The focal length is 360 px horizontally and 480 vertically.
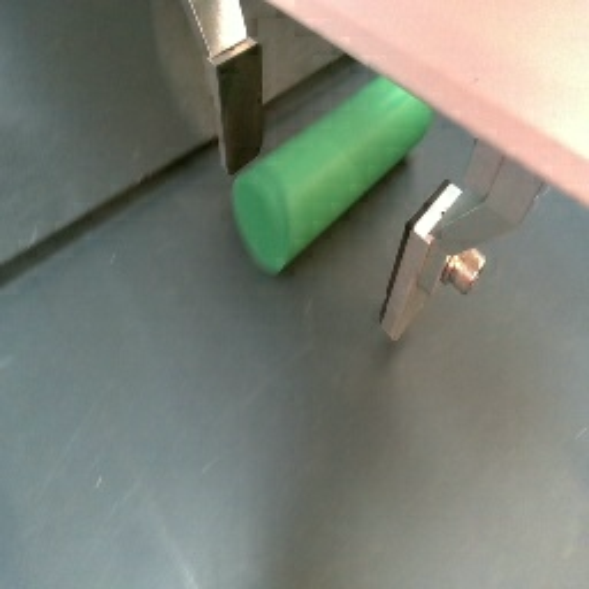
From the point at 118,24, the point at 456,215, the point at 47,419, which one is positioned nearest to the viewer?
the point at 456,215

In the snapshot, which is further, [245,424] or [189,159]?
[189,159]

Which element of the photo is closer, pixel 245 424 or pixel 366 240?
pixel 245 424

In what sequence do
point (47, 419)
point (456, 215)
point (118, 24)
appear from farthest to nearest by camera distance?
point (118, 24) → point (47, 419) → point (456, 215)

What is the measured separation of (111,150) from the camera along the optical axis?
16.0 cm

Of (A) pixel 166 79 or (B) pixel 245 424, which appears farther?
(A) pixel 166 79

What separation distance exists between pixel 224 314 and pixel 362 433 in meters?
0.062

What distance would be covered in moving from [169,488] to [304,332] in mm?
62

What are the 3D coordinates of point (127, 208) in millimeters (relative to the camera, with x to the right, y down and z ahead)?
(-76, -32, 170)

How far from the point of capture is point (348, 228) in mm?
167

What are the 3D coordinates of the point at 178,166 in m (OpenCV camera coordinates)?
(-0.055, -0.049, 0.181)

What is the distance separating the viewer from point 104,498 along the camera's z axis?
11.0 centimetres

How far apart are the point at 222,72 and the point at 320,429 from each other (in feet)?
0.320

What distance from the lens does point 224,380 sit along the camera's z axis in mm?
129

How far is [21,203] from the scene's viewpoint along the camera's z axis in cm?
14.4

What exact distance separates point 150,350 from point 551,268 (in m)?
0.172

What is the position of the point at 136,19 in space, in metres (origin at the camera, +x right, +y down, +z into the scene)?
(-0.069, -0.095, 0.163)

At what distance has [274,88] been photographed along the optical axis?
20.3cm

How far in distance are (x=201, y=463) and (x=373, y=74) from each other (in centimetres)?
20.8

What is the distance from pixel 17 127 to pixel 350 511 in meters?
0.165

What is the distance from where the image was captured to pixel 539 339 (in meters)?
0.141

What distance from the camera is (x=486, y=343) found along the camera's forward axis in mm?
139

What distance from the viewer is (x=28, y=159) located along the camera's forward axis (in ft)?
0.474
